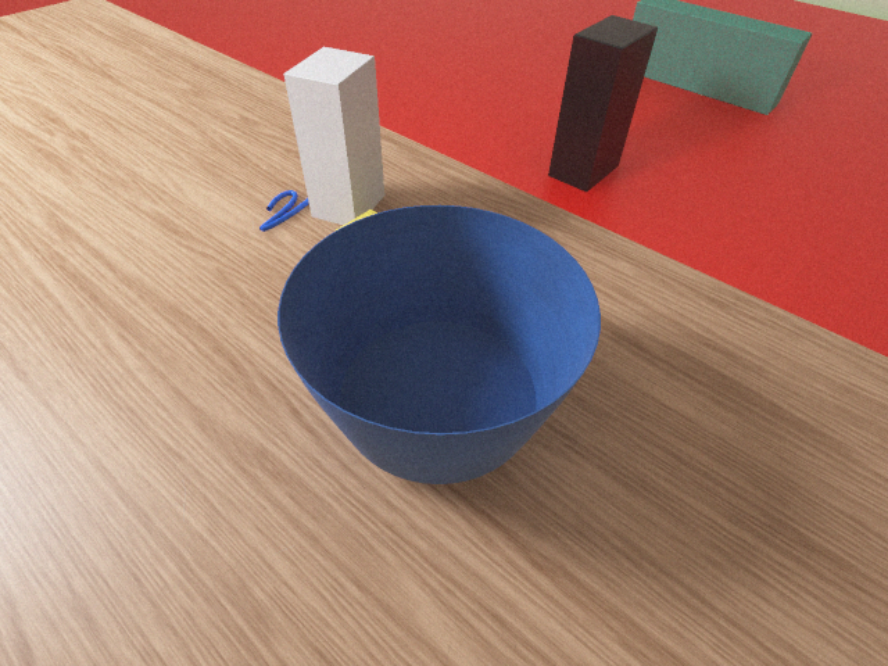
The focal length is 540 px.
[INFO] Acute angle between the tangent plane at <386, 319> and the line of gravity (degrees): 15 degrees
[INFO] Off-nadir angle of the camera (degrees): 42 degrees
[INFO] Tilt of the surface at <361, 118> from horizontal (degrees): 90 degrees
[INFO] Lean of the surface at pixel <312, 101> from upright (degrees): 0 degrees
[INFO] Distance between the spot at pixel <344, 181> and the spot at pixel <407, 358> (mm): 237 mm
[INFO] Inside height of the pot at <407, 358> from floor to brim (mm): 123 mm
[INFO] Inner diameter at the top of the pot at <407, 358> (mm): 242 mm
